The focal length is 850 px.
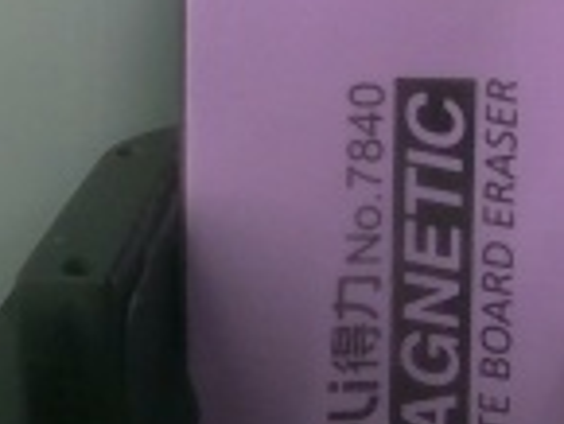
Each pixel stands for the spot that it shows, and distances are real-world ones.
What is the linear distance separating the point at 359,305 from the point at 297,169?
14mm

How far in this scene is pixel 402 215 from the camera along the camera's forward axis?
8.0 centimetres

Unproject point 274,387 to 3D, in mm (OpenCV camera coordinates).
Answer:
(-1, 16, 81)

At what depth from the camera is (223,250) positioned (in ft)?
0.265

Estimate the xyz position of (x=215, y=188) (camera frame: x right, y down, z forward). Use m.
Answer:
(-0.006, -0.002, 0.081)

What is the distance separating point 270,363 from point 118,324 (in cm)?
1.8

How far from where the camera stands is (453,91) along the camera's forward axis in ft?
0.261

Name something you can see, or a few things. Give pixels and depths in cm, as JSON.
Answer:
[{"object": "purple magnetic eraser", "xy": [425, 196], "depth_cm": 8.0}]

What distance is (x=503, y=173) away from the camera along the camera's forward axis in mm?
80

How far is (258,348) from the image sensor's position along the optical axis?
0.265ft

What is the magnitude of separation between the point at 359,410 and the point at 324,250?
0.60 inches

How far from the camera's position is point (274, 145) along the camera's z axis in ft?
0.261

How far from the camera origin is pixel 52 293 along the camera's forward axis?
6.7 centimetres

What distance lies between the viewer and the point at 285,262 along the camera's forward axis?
8.0 centimetres

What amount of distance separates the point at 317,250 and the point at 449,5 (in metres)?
0.027
